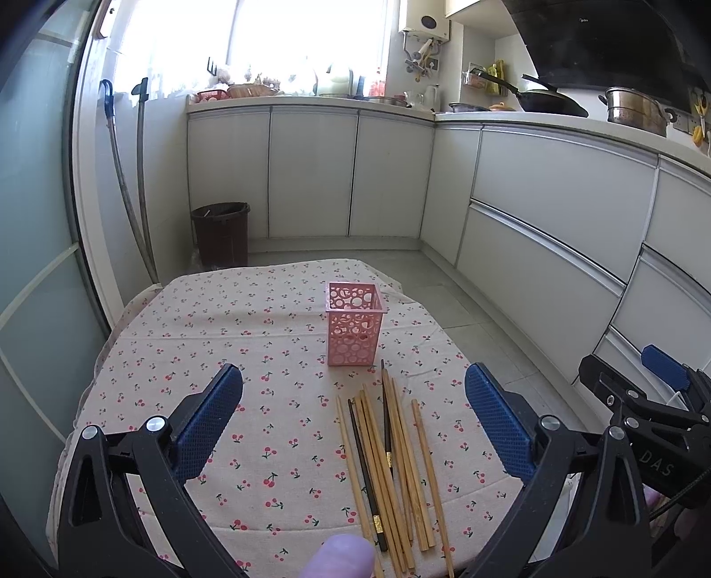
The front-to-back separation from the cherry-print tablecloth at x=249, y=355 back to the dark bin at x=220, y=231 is 55.5 cm.
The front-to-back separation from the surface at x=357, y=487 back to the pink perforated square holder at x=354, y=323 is 11.9 cm.
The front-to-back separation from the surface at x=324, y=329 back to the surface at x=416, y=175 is 82.8 cm.
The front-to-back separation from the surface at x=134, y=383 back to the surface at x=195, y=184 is 76.0 cm.
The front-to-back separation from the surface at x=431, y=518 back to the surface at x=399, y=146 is 99.2 cm.
